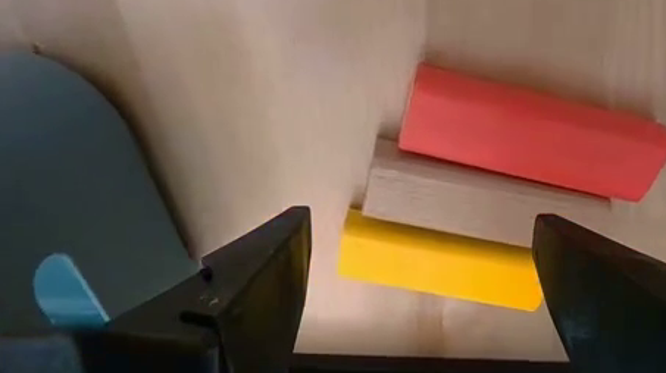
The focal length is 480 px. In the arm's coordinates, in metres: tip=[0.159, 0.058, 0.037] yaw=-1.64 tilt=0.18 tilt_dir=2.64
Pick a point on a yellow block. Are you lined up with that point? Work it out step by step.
Yellow block: pixel (399, 256)
Going straight down, the gripper lands at: (436, 153)
Gap right in the picture ~ -0.011 m
Gap up in the picture ~ -0.043 m
Picture right, in the arm's axes = (cos(yaw), sin(yaw)) = (cos(-1.64), sin(-1.64)) = (-0.069, -0.998)
Picture up, in the arm's axes = (-sin(yaw), cos(yaw)) = (0.998, -0.069)
Move = gap right * picture right + gap up * picture up = -0.011 * (-0.069, -0.998) + (-0.043) * (0.998, -0.069) = (-0.042, 0.014) m
Target = tip + move = (0.159, 0.058) + (-0.042, 0.014) = (0.117, 0.072) m
Distance to move = sqrt((-0.042)**2 + 0.014**2) = 0.044 m
Lined up (within 0.02 m)? 0.044 >= 0.02, so no
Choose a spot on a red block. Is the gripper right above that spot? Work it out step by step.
Red block: pixel (503, 128)
Going straight down, the gripper lands at: (436, 153)
Gap right in the picture ~ 0.019 m
Gap up in the picture ~ 0.009 m
Picture right, in the arm's axes = (cos(yaw), sin(yaw)) = (cos(-1.64), sin(-1.64)) = (-0.069, -0.998)
Picture up, in the arm's axes = (-sin(yaw), cos(yaw)) = (0.998, -0.069)
Move = gap right * picture right + gap up * picture up = 0.019 * (-0.069, -0.998) + 0.009 * (0.998, -0.069) = (0.008, -0.020) m
Target = tip + move = (0.159, 0.058) + (0.008, -0.020) = (0.167, 0.038) m
Distance to move = sqrt(0.008**2 + (-0.020)**2) = 0.022 m
Lined up (within 0.02 m)? 0.022 >= 0.02, so no
